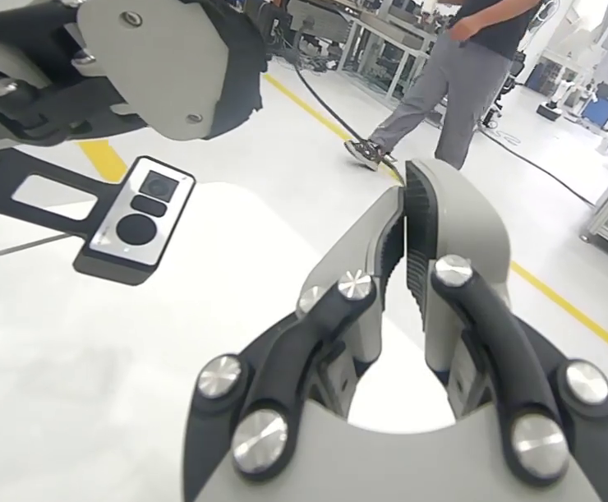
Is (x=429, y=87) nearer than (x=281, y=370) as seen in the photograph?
No

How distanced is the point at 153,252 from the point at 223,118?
0.102 metres

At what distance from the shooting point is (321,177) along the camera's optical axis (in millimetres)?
2141

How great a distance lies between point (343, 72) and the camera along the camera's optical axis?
4072mm

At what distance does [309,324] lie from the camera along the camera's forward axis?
79 millimetres

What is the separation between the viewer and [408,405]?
42.5 cm

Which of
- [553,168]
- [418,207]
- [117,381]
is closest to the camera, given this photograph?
[418,207]

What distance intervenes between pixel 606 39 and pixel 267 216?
279.62 inches

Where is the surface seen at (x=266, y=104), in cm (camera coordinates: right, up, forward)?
(-26.1, 107.4, 268.1)

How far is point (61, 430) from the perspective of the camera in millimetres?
341

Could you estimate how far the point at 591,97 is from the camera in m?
4.972

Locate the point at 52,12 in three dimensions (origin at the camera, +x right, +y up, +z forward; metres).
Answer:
(-0.078, 0.077, 0.130)

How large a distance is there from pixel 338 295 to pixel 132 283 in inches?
7.58

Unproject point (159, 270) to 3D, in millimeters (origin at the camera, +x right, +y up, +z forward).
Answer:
(-149, -15, 470)

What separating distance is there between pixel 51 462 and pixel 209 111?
0.930 ft

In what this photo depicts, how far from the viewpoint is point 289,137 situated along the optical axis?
240.5 centimetres

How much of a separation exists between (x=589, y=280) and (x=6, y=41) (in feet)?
9.103

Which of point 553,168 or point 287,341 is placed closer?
point 287,341

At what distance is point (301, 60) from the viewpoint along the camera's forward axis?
147.62 inches

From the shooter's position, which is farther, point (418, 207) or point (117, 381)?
point (117, 381)

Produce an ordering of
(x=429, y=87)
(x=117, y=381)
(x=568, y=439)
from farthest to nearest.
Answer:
(x=429, y=87), (x=117, y=381), (x=568, y=439)

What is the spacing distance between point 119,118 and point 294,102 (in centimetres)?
297.8

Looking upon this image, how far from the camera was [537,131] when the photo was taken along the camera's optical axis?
4618mm
